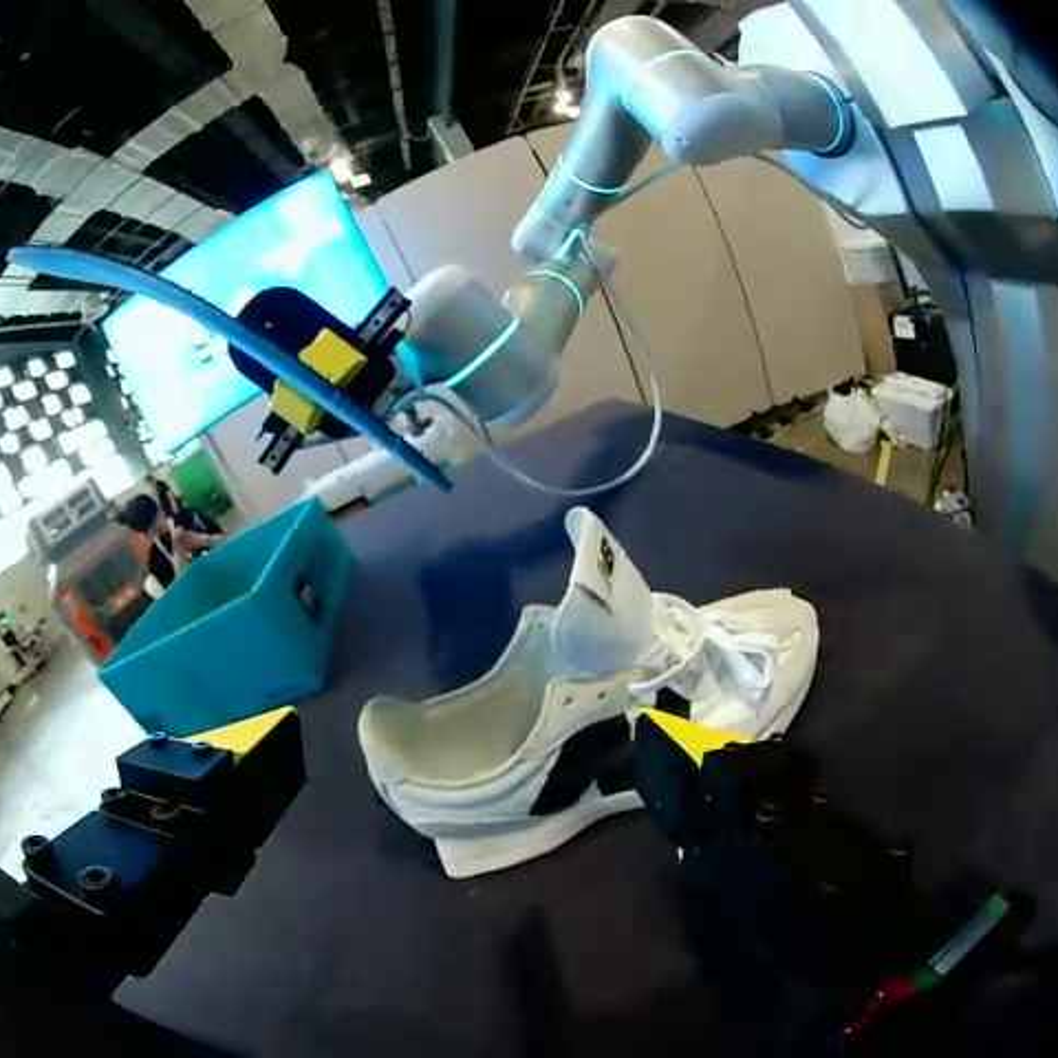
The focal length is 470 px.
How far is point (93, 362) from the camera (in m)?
4.87
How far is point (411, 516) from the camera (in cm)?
89.3
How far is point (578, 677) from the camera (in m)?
0.20
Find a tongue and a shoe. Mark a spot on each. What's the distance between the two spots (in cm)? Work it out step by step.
Tongue: at (602, 618), depth ~ 19.2 cm
Shoe: at (461, 754), depth ~ 25.0 cm
Difference in the image plane ~ 11.0 cm
Depth difference = 25.0 - 19.2 = 5.8 cm
Total distance = sqrt(difference in the image plane**2 + depth difference**2) = sqrt(11.0**2 + 5.8**2) = 12.4 cm
